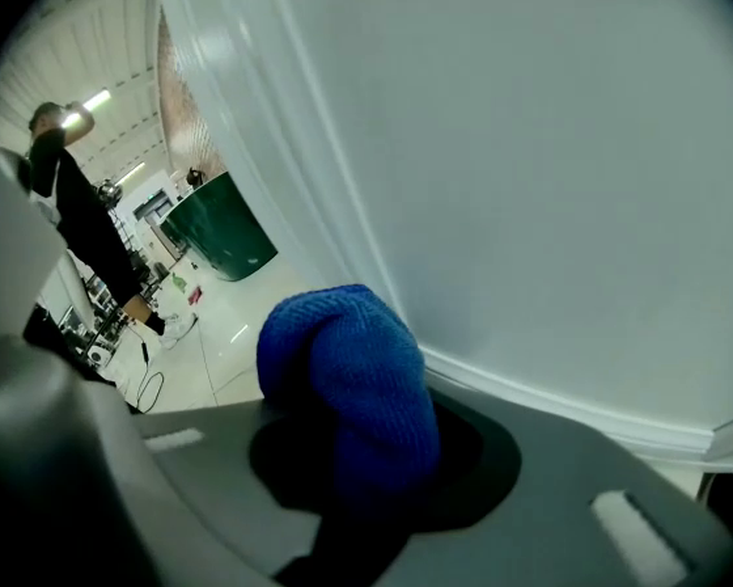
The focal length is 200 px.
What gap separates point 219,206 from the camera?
0.804 m

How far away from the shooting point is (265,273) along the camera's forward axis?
0.981m

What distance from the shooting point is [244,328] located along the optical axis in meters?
0.702

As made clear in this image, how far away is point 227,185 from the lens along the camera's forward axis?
0.774 metres

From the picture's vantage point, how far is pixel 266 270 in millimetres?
996

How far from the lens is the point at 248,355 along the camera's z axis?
1.897ft

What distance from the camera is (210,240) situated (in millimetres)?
893
